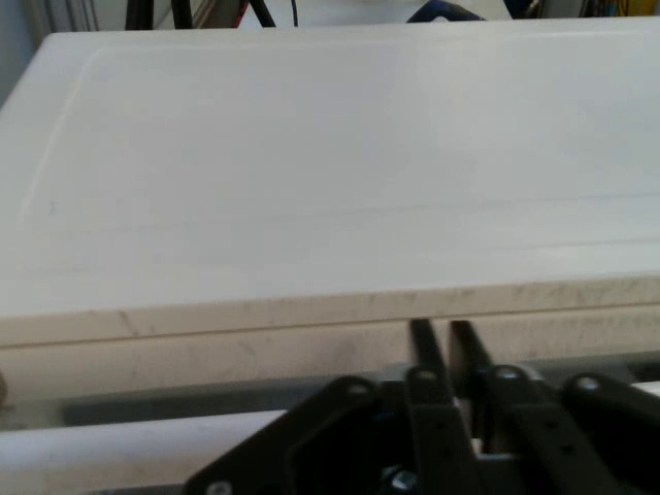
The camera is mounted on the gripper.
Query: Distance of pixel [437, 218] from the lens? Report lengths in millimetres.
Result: 296
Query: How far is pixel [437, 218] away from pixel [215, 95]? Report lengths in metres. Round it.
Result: 0.18
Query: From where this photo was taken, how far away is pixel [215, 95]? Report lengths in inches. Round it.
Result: 16
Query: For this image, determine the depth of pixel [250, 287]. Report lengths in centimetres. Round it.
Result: 26
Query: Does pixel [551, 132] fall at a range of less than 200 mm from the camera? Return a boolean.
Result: False
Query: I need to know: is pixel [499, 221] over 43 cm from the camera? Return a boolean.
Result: False
